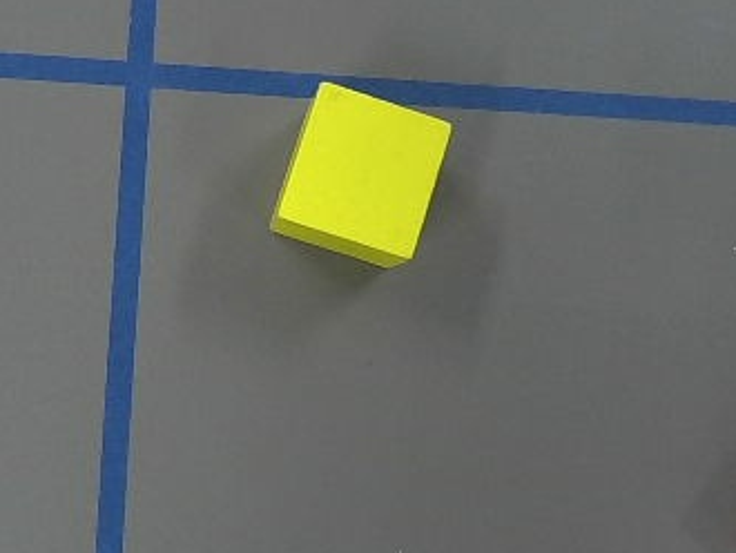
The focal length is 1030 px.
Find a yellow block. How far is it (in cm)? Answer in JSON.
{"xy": [364, 166], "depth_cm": 35.8}
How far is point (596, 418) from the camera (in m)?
0.408
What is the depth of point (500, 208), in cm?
41.1
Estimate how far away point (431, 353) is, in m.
0.404
